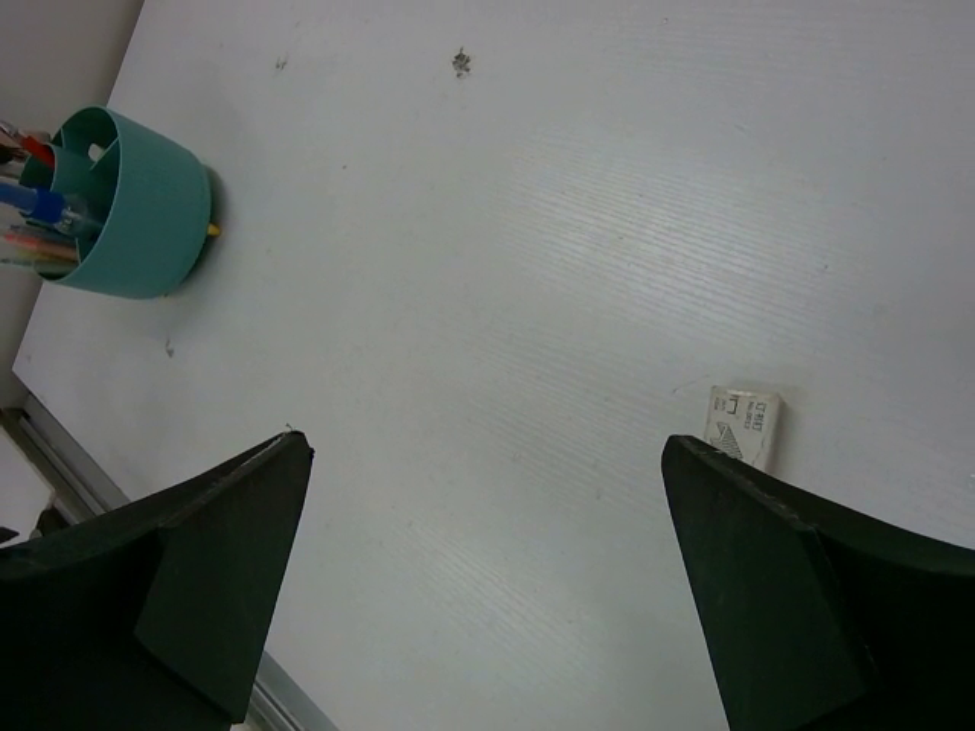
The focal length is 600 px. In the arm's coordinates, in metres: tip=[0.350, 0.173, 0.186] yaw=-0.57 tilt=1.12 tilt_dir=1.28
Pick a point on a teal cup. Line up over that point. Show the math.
Teal cup: at (147, 186)
Where the gripper would land: (664, 464)
Offset right in the picture ~ -0.361 m
Offset up in the picture ~ 0.214 m
Picture right, in the arm's axes = (cos(yaw), sin(yaw)) = (cos(-0.57), sin(-0.57)) = (0.842, -0.540)
Picture up, in the arm's axes = (-sin(yaw), cos(yaw)) = (0.540, 0.842)
Move = offset right * picture right + offset up * picture up = -0.361 * (0.842, -0.540) + 0.214 * (0.540, 0.842) = (-0.188, 0.375) m
New position = tip + move = (0.350, 0.173) + (-0.188, 0.375) = (0.162, 0.548) m
Length of the move = sqrt((-0.188)**2 + 0.375**2) = 0.419 m
Already lined up (within 0.02 m)? 0.419 >= 0.02, so no
